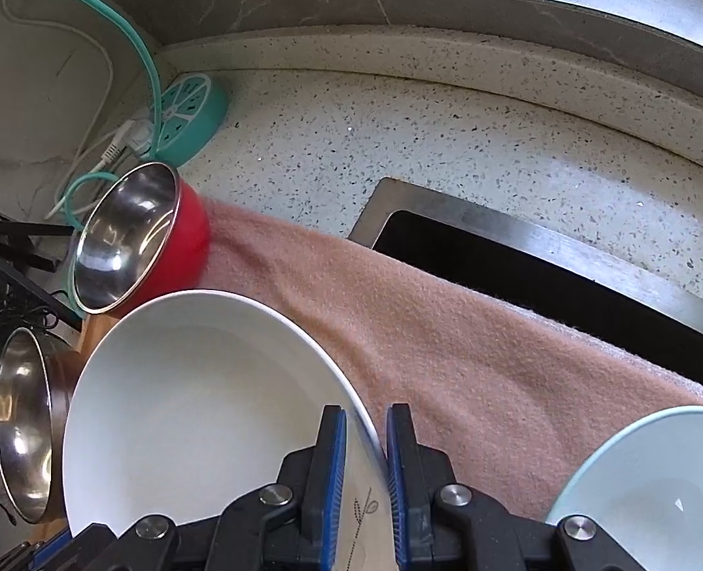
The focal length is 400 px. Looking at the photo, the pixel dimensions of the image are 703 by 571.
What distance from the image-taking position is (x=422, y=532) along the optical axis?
6.8 cm

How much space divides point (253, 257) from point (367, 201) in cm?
8.5

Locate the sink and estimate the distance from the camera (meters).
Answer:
(592, 304), 0.192 meters

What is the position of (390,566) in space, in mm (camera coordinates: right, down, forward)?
(11, 87, 102)

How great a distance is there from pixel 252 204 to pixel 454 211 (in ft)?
0.526

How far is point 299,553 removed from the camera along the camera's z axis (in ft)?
0.209

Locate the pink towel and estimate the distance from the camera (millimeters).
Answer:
(494, 382), 171 millimeters

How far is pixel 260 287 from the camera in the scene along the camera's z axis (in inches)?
9.37

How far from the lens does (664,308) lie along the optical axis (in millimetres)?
173

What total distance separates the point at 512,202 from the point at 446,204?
4.2 centimetres

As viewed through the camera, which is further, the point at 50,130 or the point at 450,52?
the point at 50,130

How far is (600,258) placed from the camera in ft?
0.647

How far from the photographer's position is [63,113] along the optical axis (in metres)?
0.369

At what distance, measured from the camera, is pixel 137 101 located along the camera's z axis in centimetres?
43.8

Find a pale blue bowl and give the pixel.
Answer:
(690, 513)

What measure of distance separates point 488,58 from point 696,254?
7.23 inches

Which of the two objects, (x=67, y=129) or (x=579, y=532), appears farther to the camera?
(x=67, y=129)

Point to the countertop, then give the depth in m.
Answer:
[461, 140], 0.260 m

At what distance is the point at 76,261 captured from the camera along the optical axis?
0.799 ft

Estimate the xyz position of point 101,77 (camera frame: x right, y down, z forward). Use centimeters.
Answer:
(-31.6, -26.8, 38.8)

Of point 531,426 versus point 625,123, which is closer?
point 531,426
